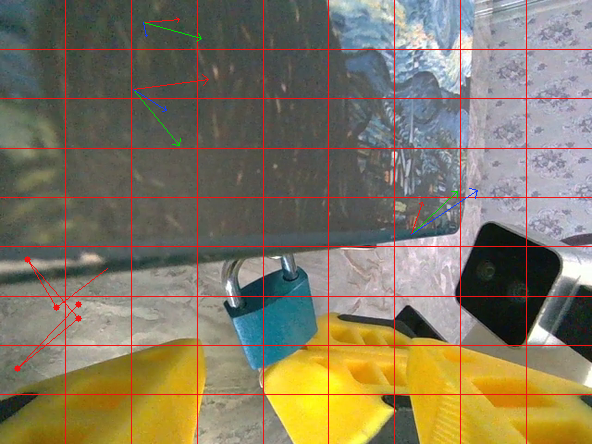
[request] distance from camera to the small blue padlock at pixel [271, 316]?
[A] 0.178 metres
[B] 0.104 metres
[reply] B
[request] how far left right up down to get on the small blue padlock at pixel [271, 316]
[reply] 0.010 metres left, 0.002 metres up.
